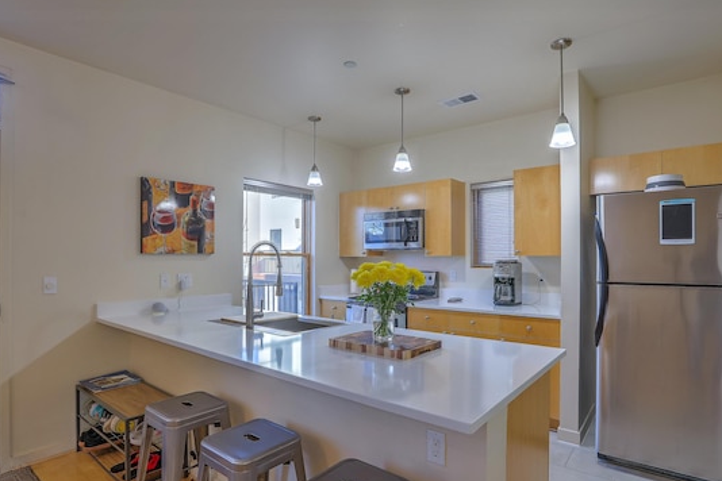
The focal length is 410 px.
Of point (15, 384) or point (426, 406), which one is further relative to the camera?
point (15, 384)

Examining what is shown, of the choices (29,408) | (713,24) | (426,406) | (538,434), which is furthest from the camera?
(29,408)

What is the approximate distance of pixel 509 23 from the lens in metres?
2.38

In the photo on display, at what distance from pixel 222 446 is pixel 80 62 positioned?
286cm

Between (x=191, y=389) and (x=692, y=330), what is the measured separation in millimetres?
3042

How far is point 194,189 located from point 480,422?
10.4 feet

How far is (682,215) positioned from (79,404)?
162 inches

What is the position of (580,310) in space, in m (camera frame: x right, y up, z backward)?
(1.63, -0.52, -2.90)

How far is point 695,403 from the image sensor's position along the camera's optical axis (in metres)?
2.26

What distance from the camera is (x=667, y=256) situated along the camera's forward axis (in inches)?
93.3

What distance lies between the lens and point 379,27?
2478mm

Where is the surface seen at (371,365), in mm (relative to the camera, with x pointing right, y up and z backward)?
(45, -513, -1640)

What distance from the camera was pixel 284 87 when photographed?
3.35 meters

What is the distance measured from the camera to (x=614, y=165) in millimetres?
3058

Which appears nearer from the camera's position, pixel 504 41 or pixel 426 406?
pixel 426 406

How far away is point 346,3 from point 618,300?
2.43m

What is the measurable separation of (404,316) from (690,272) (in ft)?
7.30

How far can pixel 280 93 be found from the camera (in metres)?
3.49

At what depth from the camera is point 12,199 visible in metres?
2.72

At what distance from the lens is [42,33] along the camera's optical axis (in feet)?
8.69

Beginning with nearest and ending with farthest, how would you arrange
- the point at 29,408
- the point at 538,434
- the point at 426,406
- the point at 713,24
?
the point at 426,406 < the point at 538,434 < the point at 713,24 < the point at 29,408

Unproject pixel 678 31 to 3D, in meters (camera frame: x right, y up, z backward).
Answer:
(1.93, 1.26, -2.42)
